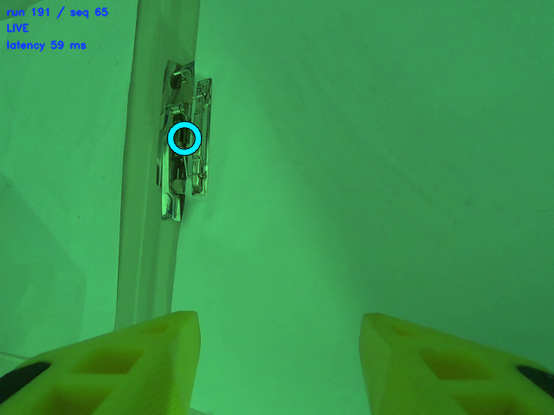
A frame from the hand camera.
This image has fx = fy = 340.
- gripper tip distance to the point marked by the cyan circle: 0.147m
